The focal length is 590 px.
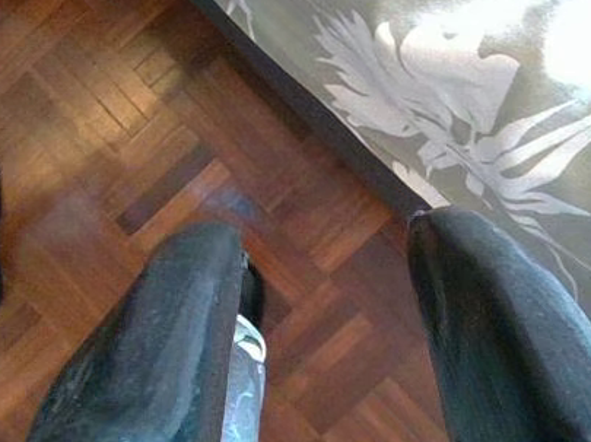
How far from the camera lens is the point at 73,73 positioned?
63.0 cm

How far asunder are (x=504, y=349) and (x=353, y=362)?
628 mm

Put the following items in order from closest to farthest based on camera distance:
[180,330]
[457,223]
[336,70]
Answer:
[180,330] → [457,223] → [336,70]

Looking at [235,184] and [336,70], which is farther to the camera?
[235,184]

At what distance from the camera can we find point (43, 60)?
628mm

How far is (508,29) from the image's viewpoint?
198 millimetres

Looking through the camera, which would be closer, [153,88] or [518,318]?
[518,318]

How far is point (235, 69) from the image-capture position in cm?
63.3

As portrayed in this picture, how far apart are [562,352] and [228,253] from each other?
0.046 m

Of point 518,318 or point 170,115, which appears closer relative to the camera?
point 518,318

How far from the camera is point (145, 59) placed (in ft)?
2.072

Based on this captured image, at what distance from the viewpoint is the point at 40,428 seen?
6.0 centimetres

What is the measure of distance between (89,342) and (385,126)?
28.3 cm

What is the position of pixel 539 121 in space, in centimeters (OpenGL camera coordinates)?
(9.1, 3.7, -21.4)

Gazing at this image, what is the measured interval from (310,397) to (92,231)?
1.022 feet

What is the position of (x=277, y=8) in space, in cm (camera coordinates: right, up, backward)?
(-1.0, 11.8, -31.8)

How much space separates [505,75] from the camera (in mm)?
206

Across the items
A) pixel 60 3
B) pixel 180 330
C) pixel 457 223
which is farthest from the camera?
pixel 60 3

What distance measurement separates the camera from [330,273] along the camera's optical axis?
2.166ft

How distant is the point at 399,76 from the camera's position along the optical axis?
0.251 m

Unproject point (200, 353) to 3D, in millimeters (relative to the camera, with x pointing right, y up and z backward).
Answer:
(-10, -15, -64)

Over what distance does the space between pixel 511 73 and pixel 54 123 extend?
0.554 m

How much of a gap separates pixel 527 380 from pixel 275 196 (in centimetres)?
59.4
